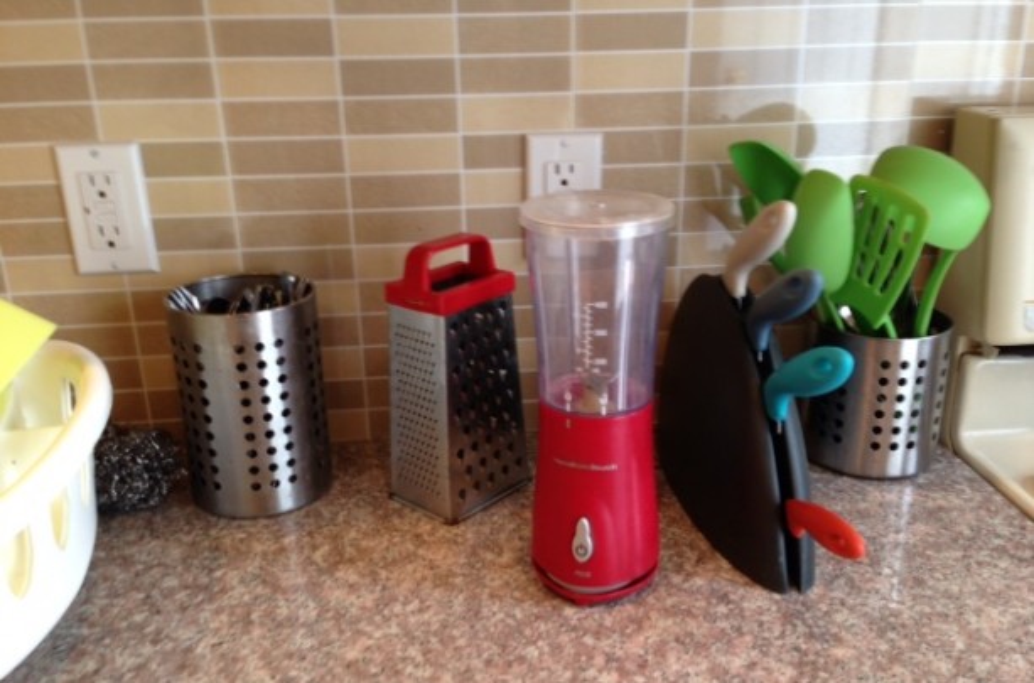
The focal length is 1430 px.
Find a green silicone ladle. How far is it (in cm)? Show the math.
Position in the image: (942, 206)
Opposite edges: (928, 149), (928, 331)
Size in the image = 331 - 149 = 182 px
Real size ≈ 15.9 cm
Distance = focal length · real size / size in the image = 1430 · 15.9 / 182 = 124.9 cm
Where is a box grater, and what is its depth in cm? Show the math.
Position in the image: (456, 381)
Opposite edges: (449, 236), (459, 520)
Size in the image = √((459 - 449)² + (520 - 236)²) = 284 px
Real size ≈ 24.9 cm
Distance = focal length · real size / size in the image = 1430 · 24.9 / 284 = 125.4 cm
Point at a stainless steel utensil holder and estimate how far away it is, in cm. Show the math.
Position in the image: (252, 400)
Opposite edges: (238, 275), (265, 515)
Size in the image = √((265 - 238)² + (515 - 275)²) = 242 px
Real size ≈ 21.0 cm
Distance = focal length · real size / size in the image = 1430 · 21.0 / 242 = 124.1 cm
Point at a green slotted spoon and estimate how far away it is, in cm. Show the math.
Position in the image: (881, 253)
Opposite edges: (869, 334), (891, 184)
Size in the image = √((891 - 869)² + (334 - 184)²) = 152 px
Real size ≈ 13.2 cm
Distance = focal length · real size / size in the image = 1430 · 13.2 / 152 = 124.2 cm
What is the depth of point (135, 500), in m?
1.274
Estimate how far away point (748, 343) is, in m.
1.156
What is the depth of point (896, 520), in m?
1.262
